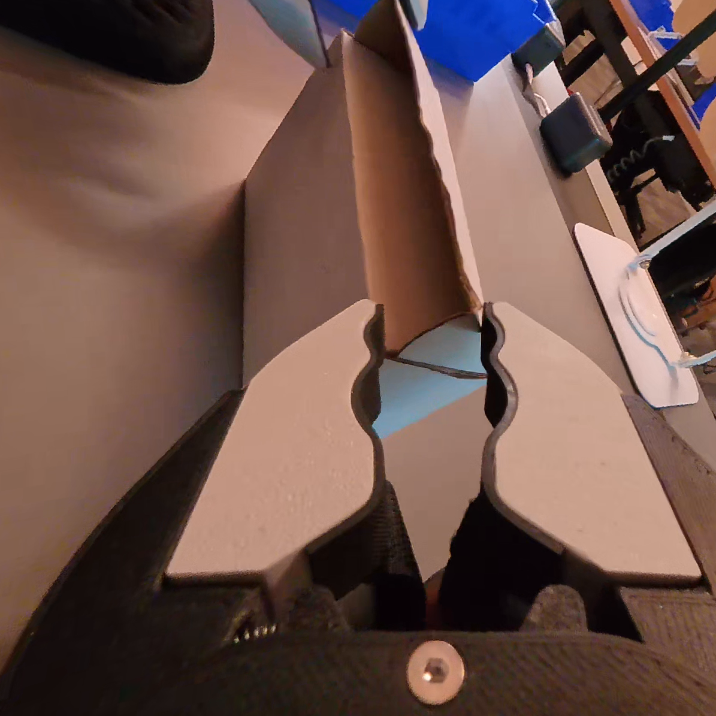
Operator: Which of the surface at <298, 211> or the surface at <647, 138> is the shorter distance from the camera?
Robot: surface at <298, 211>
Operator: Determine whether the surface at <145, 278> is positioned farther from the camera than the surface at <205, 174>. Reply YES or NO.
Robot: NO.
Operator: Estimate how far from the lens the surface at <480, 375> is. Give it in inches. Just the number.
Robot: 6.4
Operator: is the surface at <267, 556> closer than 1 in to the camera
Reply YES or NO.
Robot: NO.
